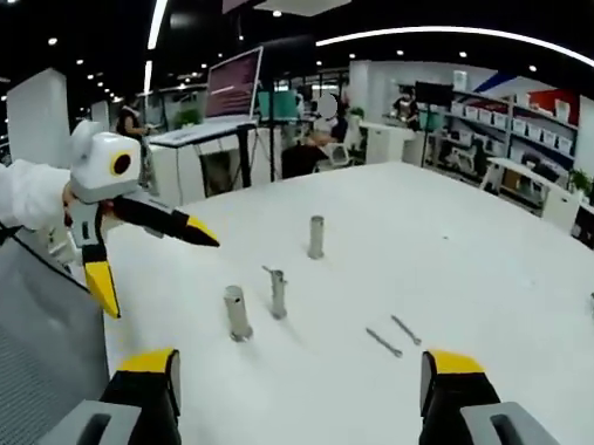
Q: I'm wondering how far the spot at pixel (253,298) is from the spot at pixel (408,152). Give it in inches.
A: 155.5 inches
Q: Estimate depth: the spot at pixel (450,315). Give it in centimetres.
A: 26.4 centimetres
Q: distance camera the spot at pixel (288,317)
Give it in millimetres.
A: 273 millimetres
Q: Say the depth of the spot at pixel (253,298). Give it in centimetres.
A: 30.1 centimetres
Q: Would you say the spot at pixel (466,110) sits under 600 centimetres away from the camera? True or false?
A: True
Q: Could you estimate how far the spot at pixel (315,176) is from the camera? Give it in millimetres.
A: 796 millimetres
